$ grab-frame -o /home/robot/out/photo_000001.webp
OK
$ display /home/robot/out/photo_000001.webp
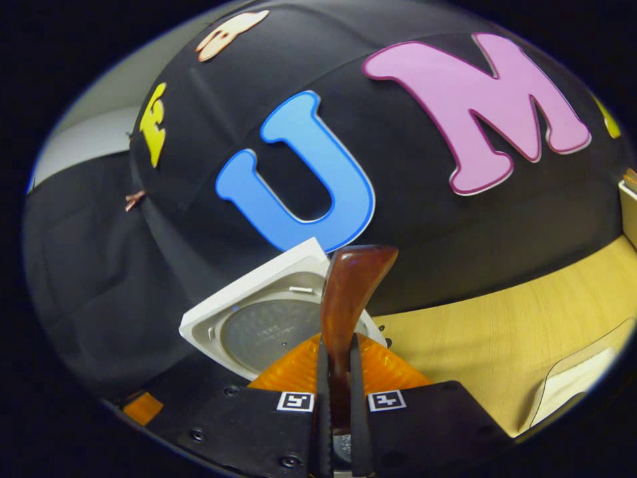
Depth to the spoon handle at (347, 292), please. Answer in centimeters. ~9.7 cm.
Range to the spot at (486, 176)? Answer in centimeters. ~22.9 cm.
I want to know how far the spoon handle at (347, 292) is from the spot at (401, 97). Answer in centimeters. ~29.3 cm.
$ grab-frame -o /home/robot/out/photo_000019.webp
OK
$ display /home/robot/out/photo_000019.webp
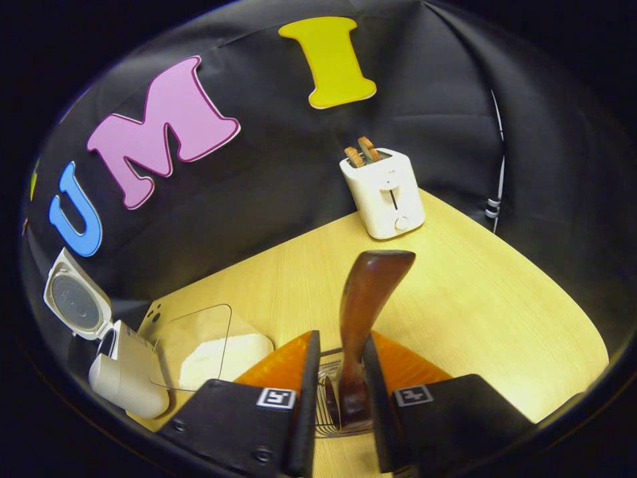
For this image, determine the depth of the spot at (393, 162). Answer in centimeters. ~30.6 cm.
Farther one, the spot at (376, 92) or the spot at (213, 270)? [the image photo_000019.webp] The spot at (213, 270).
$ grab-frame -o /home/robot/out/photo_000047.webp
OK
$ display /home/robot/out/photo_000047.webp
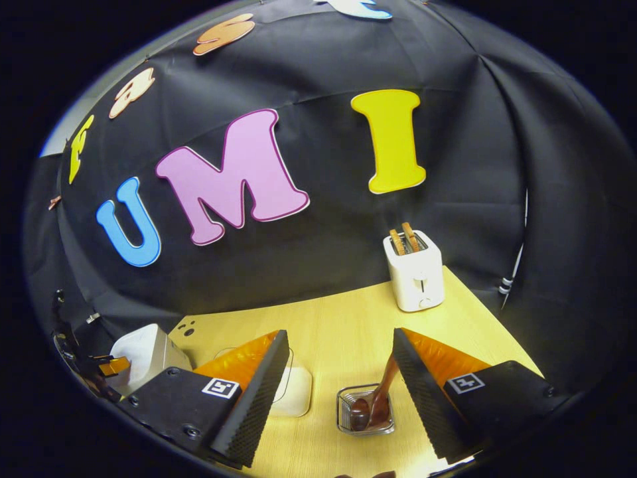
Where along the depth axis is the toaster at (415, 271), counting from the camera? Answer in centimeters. ~39.4 cm.
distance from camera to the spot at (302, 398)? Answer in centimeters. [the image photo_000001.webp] ~6.1 cm.
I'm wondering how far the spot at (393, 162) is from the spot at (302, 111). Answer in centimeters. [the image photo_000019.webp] ~22.3 cm.
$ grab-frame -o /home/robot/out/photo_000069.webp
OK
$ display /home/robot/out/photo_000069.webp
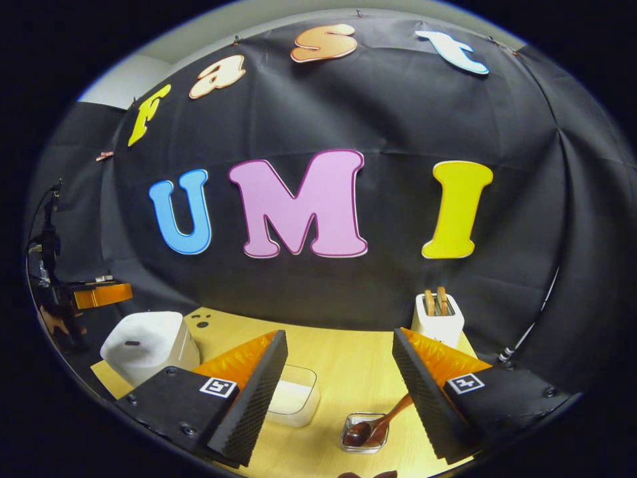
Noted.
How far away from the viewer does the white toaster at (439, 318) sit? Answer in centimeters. ~41.1 cm.
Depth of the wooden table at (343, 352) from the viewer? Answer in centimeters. ~52.9 cm.
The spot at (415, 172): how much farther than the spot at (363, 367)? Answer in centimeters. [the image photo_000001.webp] ~18.4 cm.
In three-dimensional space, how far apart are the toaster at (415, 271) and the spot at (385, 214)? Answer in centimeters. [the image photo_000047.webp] ~19.6 cm.
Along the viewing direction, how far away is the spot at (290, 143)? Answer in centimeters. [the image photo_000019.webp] ~39.9 cm.
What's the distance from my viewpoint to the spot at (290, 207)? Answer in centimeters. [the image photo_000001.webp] ~38.6 cm.
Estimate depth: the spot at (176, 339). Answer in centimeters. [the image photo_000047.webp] ~59.9 cm.
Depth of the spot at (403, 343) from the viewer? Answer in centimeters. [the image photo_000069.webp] ~10.9 cm.
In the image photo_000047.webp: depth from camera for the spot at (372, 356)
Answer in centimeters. ~35.6 cm.
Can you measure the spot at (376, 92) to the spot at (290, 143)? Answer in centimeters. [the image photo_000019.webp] ~23.5 cm.
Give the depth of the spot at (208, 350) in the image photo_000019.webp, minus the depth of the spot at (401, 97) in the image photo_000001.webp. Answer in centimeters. 7.5 cm.
